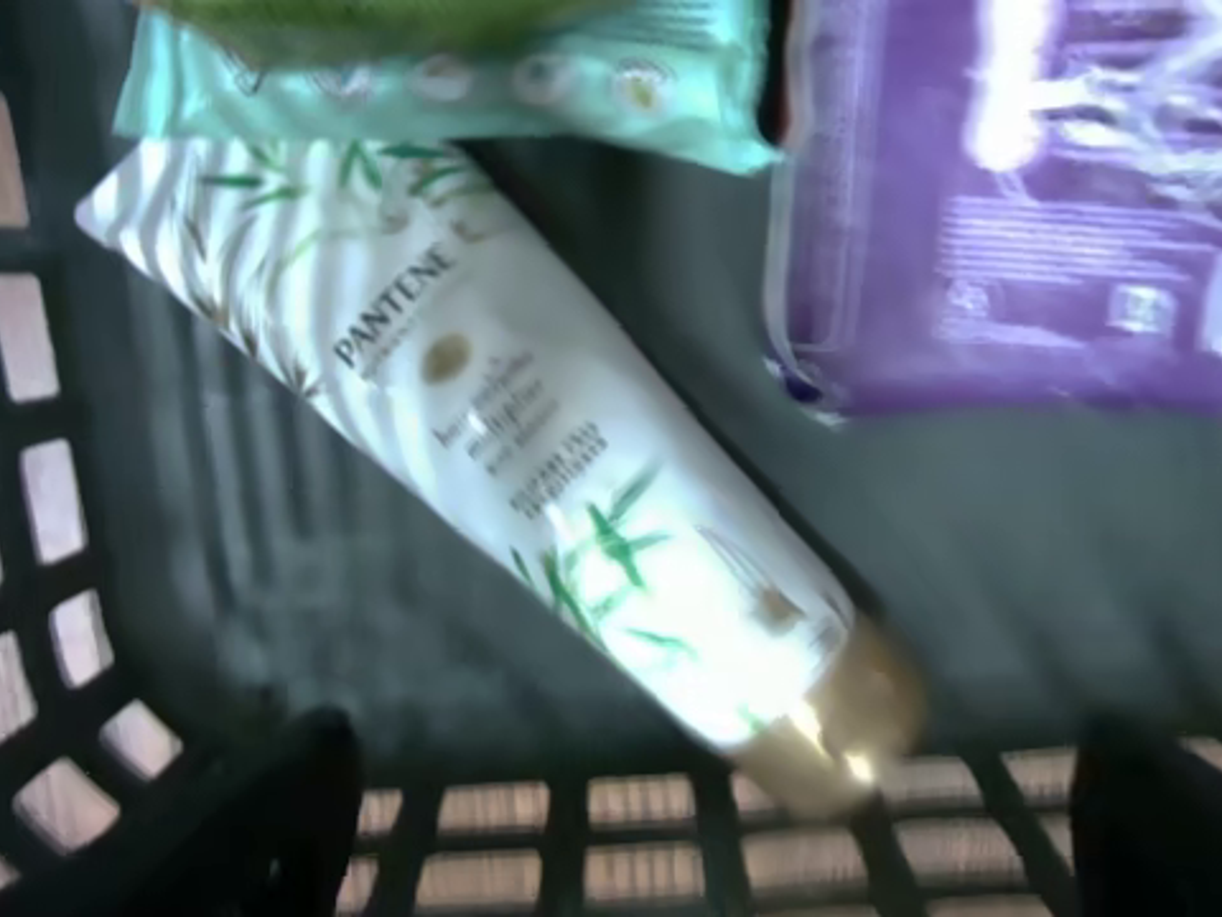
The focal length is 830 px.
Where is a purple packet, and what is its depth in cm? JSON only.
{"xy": [1113, 212], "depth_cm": 15.5}
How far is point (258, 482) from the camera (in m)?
0.199
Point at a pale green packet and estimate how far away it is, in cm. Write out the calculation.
Pixel: (642, 80)
Opposite edges: (126, 86), (759, 86)
Size in the image = 759 - 126 = 633 px
Physical size ≈ 12.8 cm
Distance from the camera = focal length · physical size / size in the image = 830 · 12.8 / 633 = 16.8 cm
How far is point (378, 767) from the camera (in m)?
0.212
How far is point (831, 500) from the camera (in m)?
0.212
